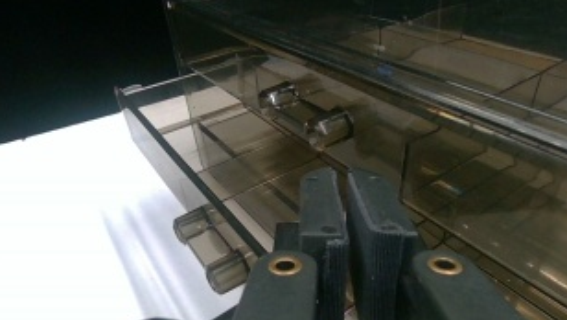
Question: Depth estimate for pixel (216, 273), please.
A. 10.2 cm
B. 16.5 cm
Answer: A

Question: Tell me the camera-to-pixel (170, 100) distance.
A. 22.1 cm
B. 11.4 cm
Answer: A

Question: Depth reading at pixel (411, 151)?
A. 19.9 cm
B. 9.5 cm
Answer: B

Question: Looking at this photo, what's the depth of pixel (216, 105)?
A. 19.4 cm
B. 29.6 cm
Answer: A

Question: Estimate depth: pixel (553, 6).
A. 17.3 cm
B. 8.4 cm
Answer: A

